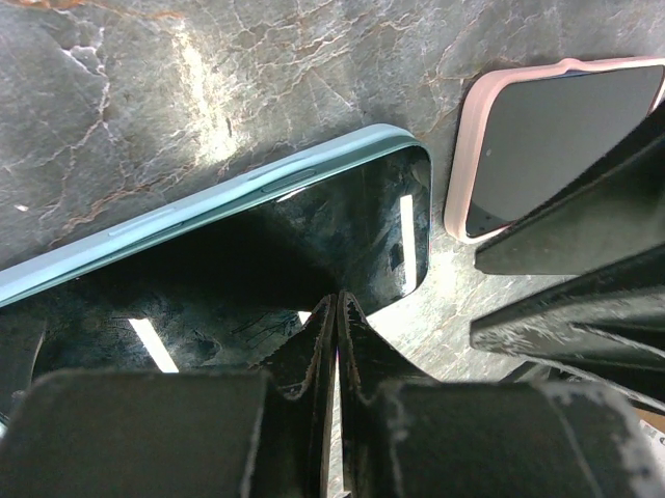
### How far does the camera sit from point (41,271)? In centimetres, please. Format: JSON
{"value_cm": 10.1}

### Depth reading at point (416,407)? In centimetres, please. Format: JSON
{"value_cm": 3.3}

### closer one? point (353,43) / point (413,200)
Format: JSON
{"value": "point (353,43)"}

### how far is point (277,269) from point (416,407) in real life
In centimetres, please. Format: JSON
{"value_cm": 10.1}

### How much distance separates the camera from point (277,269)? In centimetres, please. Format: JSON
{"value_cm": 13.1}

